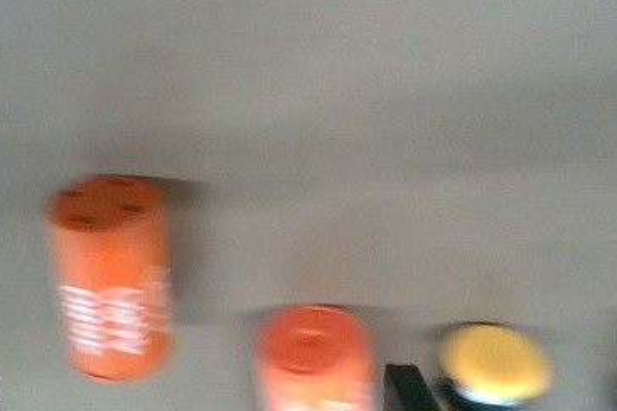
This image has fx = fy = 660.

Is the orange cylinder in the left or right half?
Left.

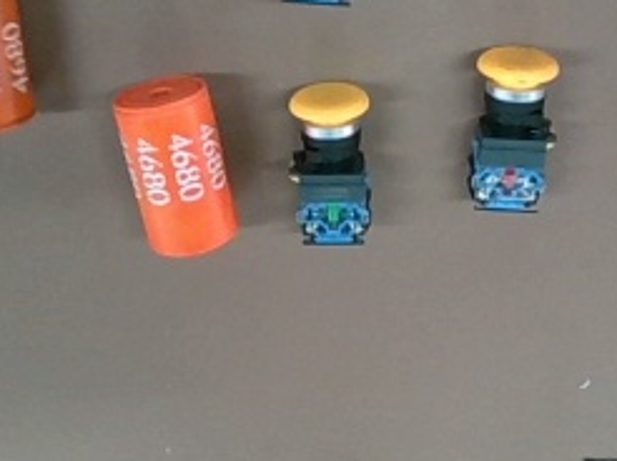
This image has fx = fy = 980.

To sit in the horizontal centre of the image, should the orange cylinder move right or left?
Right.

